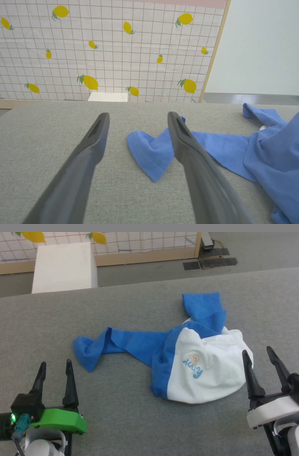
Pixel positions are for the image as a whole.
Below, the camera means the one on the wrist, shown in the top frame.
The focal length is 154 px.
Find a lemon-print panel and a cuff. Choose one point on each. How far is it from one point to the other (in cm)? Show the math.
Lemon-print panel: at (105, 46), depth ≈ 81.5 cm
Cuff: at (151, 155), depth ≈ 22.7 cm
Difference across the image ≈ 42.4 cm
Depth difference = 81.5 - 22.7 = 58.8 cm
Straight-line distance = √(difference across the image² + depth difference²) = √(42.4² + 58.8²) = 72.5 cm
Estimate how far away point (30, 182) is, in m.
0.209
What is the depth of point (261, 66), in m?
1.082
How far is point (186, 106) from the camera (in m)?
0.410
